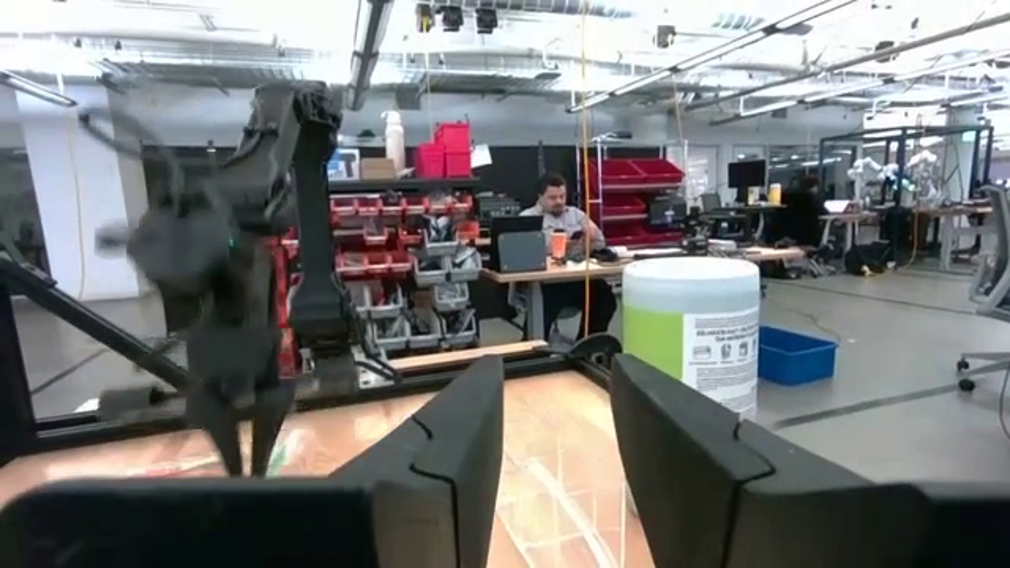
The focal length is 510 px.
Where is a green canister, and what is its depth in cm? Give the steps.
Location: (704, 341)
Endpoints: (622, 338), (758, 338)
Span in the image = 758 - 622 = 136 px
Actual span ≈ 10.1 cm
Depth = focal length * actual span / span in the image = 510 * 10.1 / 136 = 37.9 cm
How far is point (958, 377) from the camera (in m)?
2.831
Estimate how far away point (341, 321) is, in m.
0.677
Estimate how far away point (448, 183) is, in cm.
233.8
